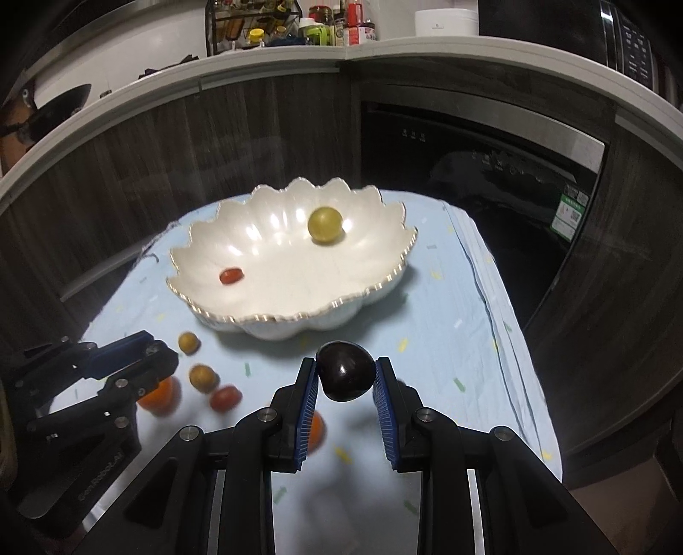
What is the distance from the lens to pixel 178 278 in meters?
0.246

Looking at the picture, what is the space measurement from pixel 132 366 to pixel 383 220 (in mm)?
308

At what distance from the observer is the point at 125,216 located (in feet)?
1.507

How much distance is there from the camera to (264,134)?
1.788 feet

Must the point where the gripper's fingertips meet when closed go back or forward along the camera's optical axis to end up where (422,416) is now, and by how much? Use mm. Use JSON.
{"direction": "back", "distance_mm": 58}

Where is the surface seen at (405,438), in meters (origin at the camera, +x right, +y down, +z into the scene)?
(0.018, 0.042, 0.067)

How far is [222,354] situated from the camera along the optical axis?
0.243 m

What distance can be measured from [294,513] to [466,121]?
0.587 metres

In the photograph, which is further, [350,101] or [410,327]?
[350,101]

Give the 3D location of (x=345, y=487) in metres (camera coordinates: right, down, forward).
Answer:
(0.002, 0.139, 0.153)

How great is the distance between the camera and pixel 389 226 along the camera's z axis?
1.031 feet

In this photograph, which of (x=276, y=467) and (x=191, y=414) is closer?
(x=276, y=467)

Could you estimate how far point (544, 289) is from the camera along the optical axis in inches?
14.57

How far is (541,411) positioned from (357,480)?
0.169 m

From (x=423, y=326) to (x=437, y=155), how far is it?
40.1 cm

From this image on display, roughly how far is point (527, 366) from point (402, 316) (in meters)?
0.144

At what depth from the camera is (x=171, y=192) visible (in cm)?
50.5

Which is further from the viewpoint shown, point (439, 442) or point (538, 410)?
point (538, 410)

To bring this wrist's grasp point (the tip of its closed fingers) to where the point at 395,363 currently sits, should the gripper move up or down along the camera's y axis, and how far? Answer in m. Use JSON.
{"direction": "down", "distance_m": 0.026}

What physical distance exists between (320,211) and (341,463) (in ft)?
0.962

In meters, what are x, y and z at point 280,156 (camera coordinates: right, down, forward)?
(-0.162, -0.363, 0.609)

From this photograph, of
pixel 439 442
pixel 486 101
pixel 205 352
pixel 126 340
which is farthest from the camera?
pixel 486 101

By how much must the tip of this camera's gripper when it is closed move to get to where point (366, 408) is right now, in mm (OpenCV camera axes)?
(18, 56, 72)

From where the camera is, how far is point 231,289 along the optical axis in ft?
0.993

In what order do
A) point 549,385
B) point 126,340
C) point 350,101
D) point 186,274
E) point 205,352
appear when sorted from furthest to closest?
point 350,101 → point 549,385 → point 186,274 → point 205,352 → point 126,340

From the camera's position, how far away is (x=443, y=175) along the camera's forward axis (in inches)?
18.95

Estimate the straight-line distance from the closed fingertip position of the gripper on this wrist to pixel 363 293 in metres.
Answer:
0.089
